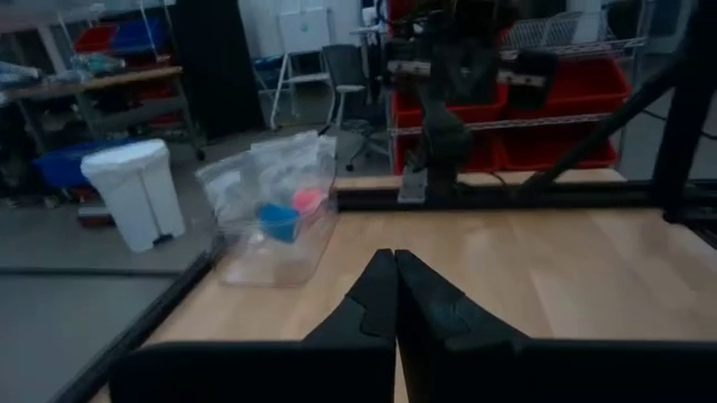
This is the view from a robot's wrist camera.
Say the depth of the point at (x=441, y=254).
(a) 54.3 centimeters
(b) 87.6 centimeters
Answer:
a
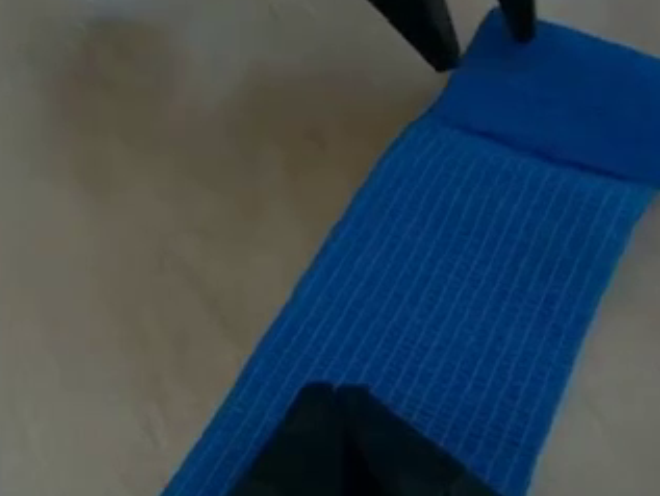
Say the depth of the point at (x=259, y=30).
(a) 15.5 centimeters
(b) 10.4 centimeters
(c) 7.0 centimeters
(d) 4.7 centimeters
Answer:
a
